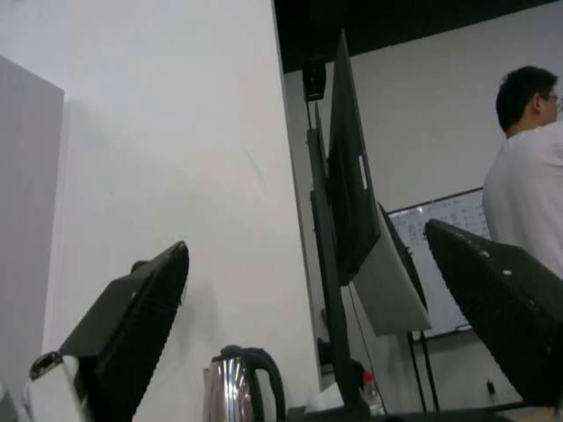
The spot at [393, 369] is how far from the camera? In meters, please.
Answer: 2.67 metres
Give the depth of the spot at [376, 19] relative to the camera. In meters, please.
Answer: 3.62 metres
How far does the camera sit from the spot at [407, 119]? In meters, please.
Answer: 3.41 metres
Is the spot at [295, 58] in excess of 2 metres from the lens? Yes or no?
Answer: yes
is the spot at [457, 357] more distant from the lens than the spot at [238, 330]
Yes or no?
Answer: yes
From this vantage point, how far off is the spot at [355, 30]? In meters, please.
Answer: 3.64 metres
